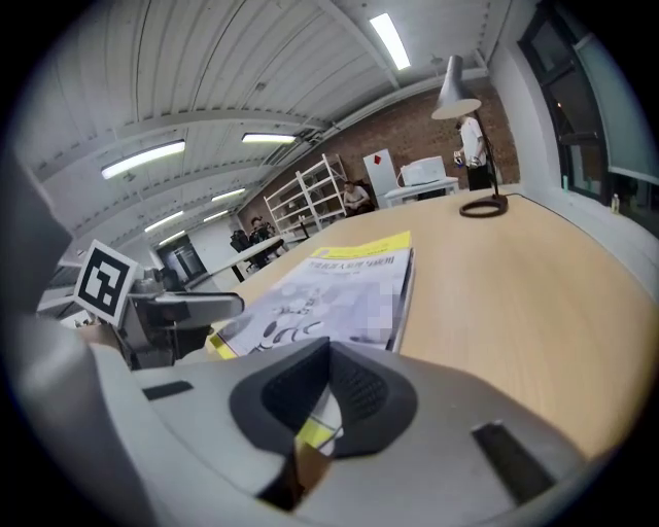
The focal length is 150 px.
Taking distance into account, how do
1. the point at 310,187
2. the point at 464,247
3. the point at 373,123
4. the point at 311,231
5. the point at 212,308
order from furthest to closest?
the point at 311,231
the point at 310,187
the point at 373,123
the point at 464,247
the point at 212,308

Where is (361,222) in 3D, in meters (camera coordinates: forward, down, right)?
(0.748, -0.194, 0.167)

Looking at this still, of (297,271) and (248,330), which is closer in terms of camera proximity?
(248,330)

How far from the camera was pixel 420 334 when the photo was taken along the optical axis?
14.4cm

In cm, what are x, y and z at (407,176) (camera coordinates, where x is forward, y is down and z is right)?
(158.5, -101.2, 93.4)

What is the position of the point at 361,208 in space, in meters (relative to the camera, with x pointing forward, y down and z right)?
(3.234, -1.166, 0.730)

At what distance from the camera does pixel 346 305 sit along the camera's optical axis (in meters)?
0.155

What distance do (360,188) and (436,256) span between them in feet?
10.723

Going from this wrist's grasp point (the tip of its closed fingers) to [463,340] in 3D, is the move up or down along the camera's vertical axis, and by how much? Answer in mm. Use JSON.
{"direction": "down", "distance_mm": 23}

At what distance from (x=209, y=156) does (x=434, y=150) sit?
462.5cm

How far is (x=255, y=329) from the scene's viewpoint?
0.165m

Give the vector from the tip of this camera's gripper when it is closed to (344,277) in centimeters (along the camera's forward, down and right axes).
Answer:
(10.1, -3.2, 2.9)

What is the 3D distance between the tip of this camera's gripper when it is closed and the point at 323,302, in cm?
6.8

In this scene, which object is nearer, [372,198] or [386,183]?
[386,183]

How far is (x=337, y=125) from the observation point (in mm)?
2783

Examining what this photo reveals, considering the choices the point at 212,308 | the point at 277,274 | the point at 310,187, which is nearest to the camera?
the point at 212,308

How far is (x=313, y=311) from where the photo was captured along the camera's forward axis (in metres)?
0.165

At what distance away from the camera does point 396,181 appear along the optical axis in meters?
2.643

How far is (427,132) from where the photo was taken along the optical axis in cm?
221.3

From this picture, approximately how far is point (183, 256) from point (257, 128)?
6.360 m

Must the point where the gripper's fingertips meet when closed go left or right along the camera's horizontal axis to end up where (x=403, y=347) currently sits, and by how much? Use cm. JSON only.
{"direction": "right", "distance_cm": 8.5}

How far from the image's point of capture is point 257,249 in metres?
1.580

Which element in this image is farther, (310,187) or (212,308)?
(310,187)

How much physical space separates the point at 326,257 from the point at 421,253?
0.630ft

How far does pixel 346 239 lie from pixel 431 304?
43.4cm

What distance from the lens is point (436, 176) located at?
133.0 cm

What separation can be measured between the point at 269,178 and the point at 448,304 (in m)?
6.435
